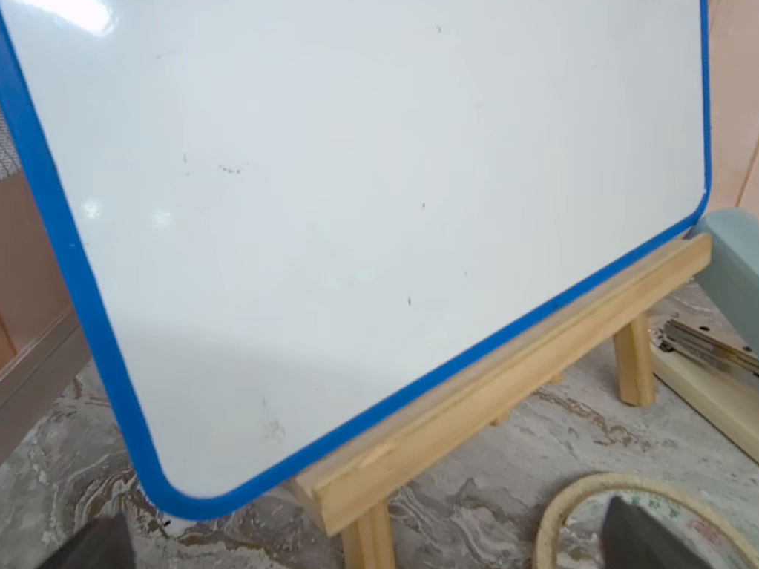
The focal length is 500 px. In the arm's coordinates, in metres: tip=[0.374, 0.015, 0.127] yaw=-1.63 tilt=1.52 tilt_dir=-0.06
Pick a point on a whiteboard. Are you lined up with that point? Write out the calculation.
Whiteboard: at (360, 100)
Spot straight below the gripper: below the picture
Offset right in the picture: about -0.002 m
Offset up in the picture: about 0.093 m
Picture right, in the arm's axes = (cos(yaw), sin(yaw)) = (cos(-1.63), sin(-1.63)) = (-0.059, -0.998)
Picture up, in the arm's axes = (-sin(yaw), cos(yaw)) = (0.998, -0.059)
Move = offset right * picture right + offset up * picture up = -0.002 * (-0.059, -0.998) + 0.093 * (0.998, -0.059) = (0.093, -0.003) m
Target = tip + move = (0.374, 0.015) + (0.093, -0.003) = (0.467, 0.012) m
Distance to move = sqrt(0.093^2 + (-0.003)^2) = 0.093 m
Lined up (within 0.02 m)? 0.093 >= 0.02, so no
